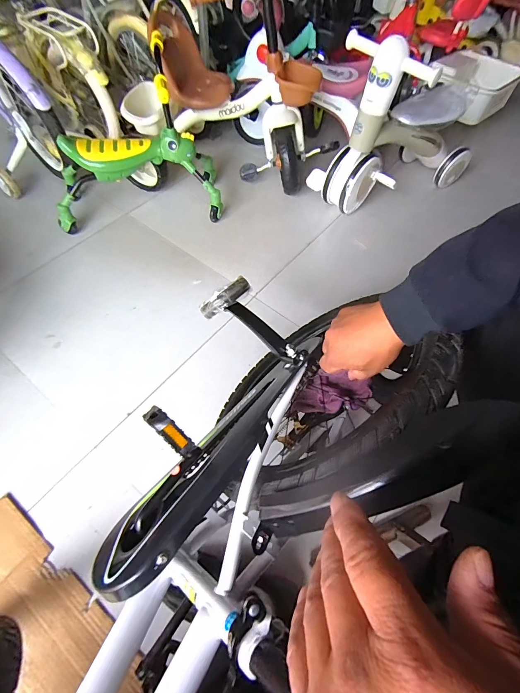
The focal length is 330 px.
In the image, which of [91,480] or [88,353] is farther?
[88,353]

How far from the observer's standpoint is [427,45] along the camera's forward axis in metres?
1.420

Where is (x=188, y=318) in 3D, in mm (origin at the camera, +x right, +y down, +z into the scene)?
(-213, -83, 966)

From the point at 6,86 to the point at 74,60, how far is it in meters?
0.228

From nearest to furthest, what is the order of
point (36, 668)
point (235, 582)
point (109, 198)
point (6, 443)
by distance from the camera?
point (235, 582)
point (36, 668)
point (6, 443)
point (109, 198)

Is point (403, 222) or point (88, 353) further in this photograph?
point (403, 222)

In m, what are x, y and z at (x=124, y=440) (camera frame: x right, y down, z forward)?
(-0.326, 0.227, 0.785)

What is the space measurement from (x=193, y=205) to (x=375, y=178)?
0.637 metres

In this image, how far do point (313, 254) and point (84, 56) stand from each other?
0.982m

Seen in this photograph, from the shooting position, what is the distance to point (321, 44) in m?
1.230

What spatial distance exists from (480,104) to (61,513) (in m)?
2.040

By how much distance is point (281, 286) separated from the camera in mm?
1046

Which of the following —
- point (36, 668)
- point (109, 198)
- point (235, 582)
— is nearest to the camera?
point (235, 582)

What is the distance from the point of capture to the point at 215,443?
504 mm

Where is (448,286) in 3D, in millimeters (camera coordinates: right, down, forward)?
(199, -63, 343)

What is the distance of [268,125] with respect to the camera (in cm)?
108.5

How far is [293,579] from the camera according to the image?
65.7cm

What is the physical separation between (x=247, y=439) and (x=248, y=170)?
1126 millimetres

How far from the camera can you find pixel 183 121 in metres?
1.136

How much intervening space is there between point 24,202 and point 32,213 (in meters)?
0.042

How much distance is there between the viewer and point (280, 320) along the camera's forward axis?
99.1 cm

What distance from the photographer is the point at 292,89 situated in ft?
3.147

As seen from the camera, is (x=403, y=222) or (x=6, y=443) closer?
(x=6, y=443)
